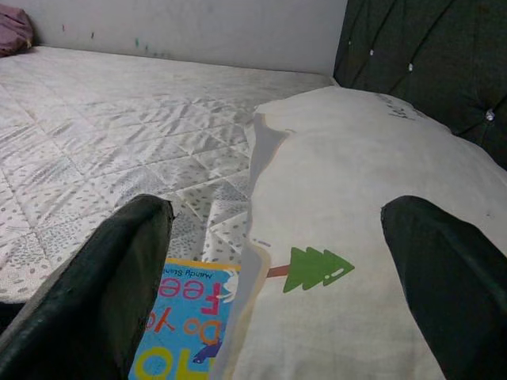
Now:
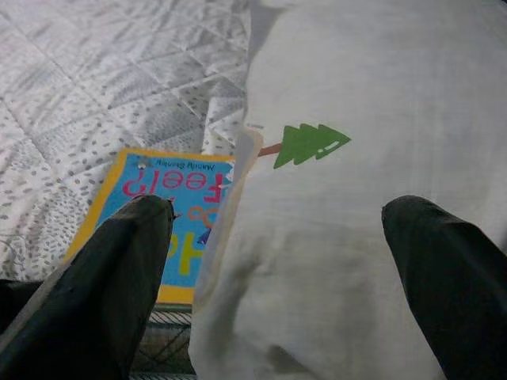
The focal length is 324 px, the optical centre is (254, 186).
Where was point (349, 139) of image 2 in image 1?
[353, 267]
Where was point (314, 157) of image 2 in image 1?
[321, 283]
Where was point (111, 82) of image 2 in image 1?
[120, 181]
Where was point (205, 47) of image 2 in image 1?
[210, 153]
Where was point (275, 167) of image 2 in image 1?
[284, 291]
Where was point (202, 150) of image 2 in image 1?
[203, 252]
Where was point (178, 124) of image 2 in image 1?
[181, 225]
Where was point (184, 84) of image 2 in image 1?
[188, 186]
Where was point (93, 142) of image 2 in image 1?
hidden
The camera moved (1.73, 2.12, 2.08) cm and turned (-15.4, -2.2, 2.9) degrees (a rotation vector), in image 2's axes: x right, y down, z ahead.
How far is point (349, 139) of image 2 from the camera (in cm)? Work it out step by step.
Match in image 1: (353, 267)
Lens distortion: small
Corrected for the turn = (353, 267) rotated by (15.4, 2.2, -2.9) degrees = (366, 173)
Disparity in y = 173 - 139 = 34 px
Pixels from centre = 173 - 186 = -13 px
Depth = (focal length * move down - pixels from centre * move ahead) / disparity = (324 * 2.12 - (-13) * 2.08) / 34 = (686.88 - (-27.04)) / 34 = 713.92 / 34 = 21.0 cm
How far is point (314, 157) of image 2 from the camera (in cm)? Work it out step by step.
Match in image 1: (321, 283)
Lens distortion: small
Corrected for the turn = (321, 283) rotated by (15.4, 2.2, -2.9) degrees = (334, 190)
Disparity in y = 190 - 157 = 33 px
Pixels from centre = 190 - 186 = 4 px
Depth = (focal length * move down - pixels from centre * move ahead) / disparity = (324 * 2.12 - 4 * 2.08) / 33 = (686.88 - 8.32) / 33 = 678.56 / 33 = 20.6 cm
